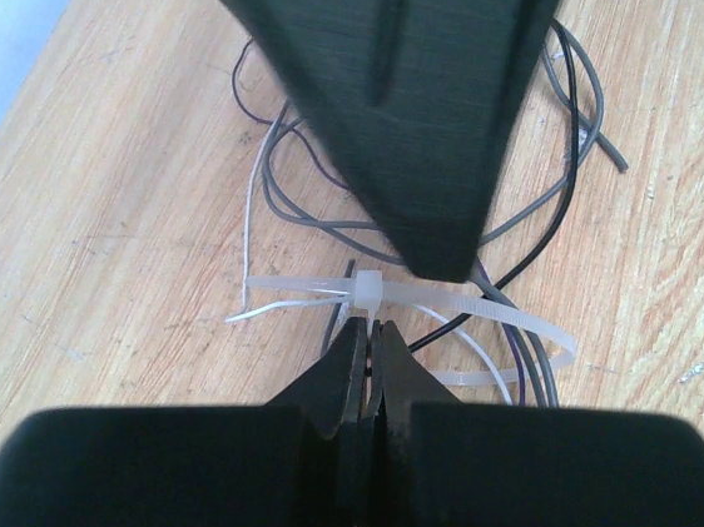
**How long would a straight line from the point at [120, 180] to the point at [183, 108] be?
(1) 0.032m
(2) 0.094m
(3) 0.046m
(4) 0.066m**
(4)

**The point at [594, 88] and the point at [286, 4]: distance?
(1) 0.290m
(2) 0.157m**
(2)

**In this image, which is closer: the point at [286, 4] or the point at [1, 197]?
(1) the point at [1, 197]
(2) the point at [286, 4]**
(2)

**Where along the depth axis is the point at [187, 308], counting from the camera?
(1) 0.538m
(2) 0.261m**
(2)

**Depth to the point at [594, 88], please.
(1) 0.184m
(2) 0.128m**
(1)

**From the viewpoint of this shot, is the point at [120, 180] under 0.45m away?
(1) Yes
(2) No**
(1)

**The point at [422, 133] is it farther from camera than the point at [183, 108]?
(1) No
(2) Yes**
(1)

